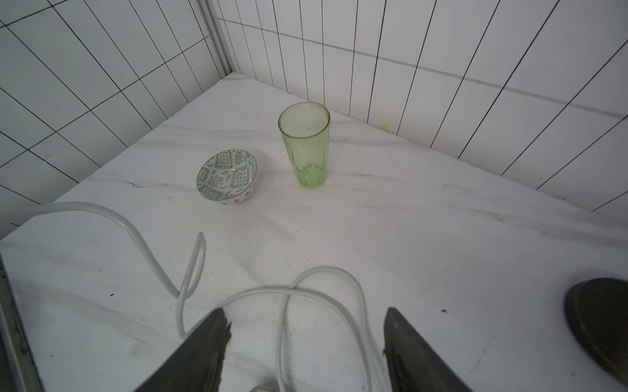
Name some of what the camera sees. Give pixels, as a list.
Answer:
- cord (326, 269)

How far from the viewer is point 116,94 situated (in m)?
0.548

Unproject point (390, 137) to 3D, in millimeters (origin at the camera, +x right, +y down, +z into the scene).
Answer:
(198, -129, 514)

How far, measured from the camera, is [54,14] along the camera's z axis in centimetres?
42.5

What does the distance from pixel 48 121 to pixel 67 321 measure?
39.9 cm

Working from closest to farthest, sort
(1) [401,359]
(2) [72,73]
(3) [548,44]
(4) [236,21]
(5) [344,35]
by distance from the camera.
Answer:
(1) [401,359] < (3) [548,44] < (5) [344,35] < (2) [72,73] < (4) [236,21]

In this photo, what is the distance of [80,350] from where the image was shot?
340 millimetres

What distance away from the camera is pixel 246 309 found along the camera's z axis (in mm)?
345

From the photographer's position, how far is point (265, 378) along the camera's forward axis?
295 mm

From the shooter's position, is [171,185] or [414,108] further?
[171,185]

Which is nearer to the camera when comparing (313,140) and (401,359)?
(401,359)

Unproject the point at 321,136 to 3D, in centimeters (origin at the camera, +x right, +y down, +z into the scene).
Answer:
(2.3, -8.4, 33.2)

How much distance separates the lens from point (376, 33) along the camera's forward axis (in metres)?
0.398

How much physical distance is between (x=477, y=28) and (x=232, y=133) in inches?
20.61

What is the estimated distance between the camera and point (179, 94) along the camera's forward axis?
66.4 cm

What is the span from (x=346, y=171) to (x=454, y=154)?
0.741 feet

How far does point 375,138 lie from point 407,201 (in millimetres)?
170

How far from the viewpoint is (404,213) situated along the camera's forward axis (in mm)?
405
